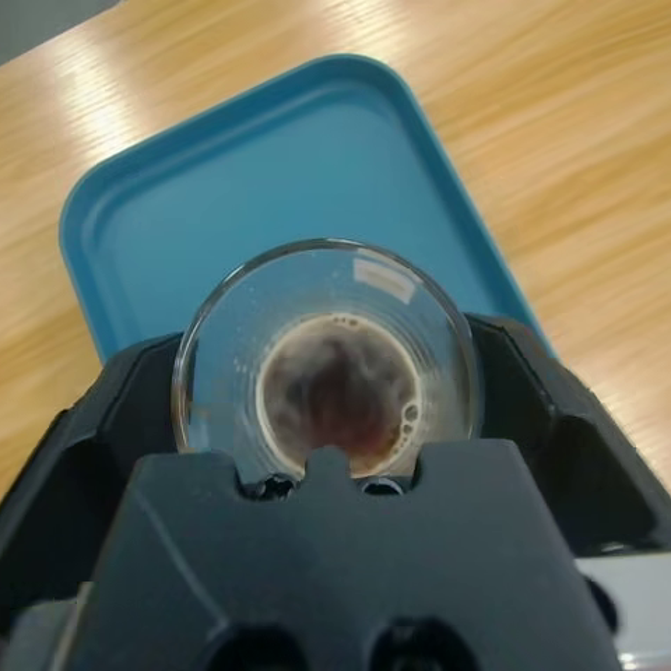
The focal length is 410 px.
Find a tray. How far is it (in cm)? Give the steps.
Pixel: (327, 153)
Edge pixels: (62, 214), (467, 197)
Span in the image = √((467 − 62)² + (214 − 197)²) = 405 px
True span ≈ 18.6 cm
Depth = focal length × true span / span in the image = 410 × 18.6 / 405 = 18.8 cm
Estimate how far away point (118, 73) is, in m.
0.212
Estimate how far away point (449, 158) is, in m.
0.178
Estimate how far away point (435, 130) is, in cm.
19.2
